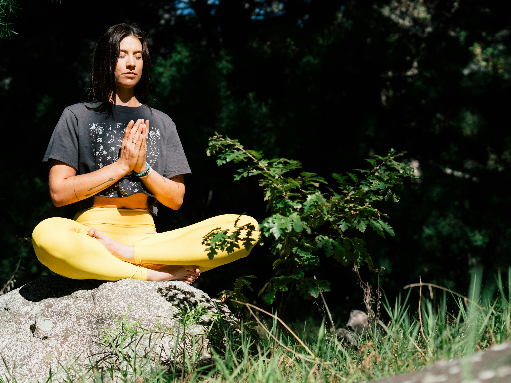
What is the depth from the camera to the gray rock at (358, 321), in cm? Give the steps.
Edges: (357, 309), (357, 332)
True size across the view: about 16.4 cm
Size in pixels = 332 - 309 = 23 px
Focal length: about 460 px
Depth = focal length * true size / size in pixels = 460 * 16.4 / 23 = 328.0 cm
